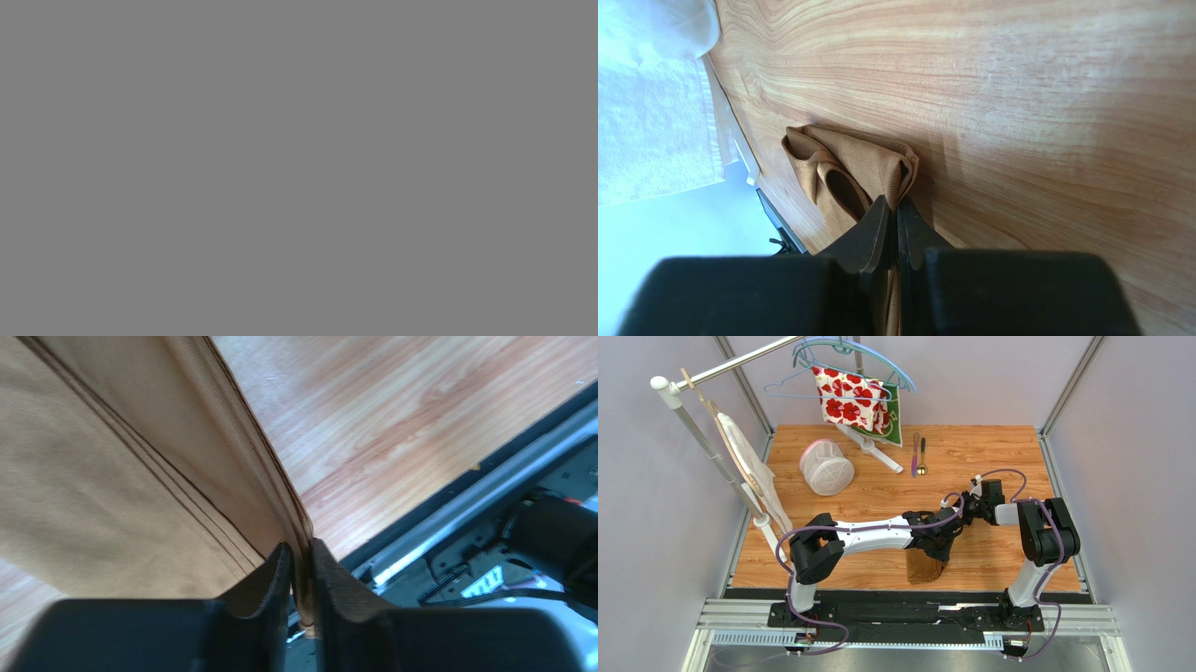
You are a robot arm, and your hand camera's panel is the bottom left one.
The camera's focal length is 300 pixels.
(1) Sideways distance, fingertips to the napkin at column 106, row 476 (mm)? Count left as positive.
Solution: 101
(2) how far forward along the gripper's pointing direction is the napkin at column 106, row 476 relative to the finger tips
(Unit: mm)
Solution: 29
